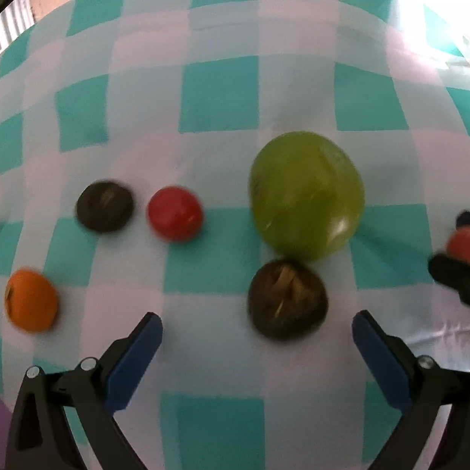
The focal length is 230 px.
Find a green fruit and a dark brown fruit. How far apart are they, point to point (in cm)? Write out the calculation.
Green fruit: at (306, 192), depth ≈ 8.9 cm
Dark brown fruit: at (288, 303), depth ≈ 9.9 cm
Offset across the image ≈ 4.6 cm
Depth offset = 9.9 - 8.9 = 1.0 cm
Distance = √(offset across the image² + depth offset²) = √(4.6² + 1.0²) = 4.7 cm
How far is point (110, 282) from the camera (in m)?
0.11
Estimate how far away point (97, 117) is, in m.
0.12
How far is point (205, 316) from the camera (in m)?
0.11
